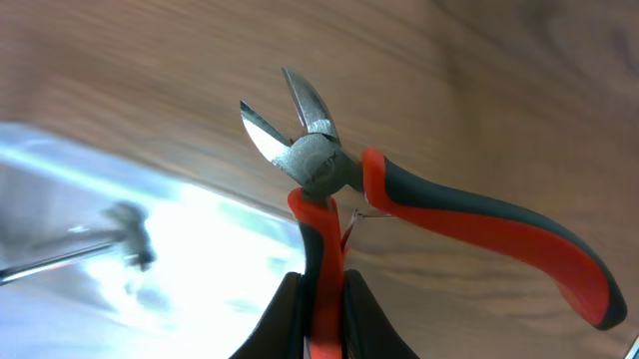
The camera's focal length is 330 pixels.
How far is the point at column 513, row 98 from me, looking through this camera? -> The point at column 513, row 98 sits about 297 millimetres away.
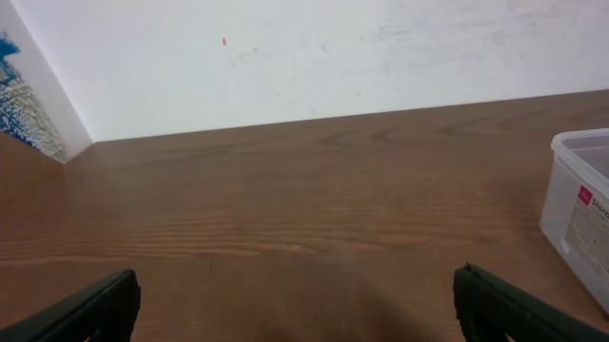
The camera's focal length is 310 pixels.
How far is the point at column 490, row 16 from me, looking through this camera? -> The point at column 490, row 16 sits about 491 millimetres away.
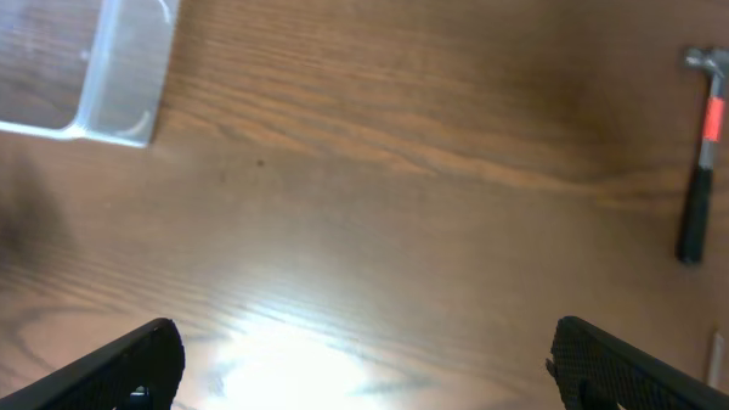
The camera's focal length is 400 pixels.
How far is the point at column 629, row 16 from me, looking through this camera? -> The point at column 629, row 16 sits about 350 millimetres away.
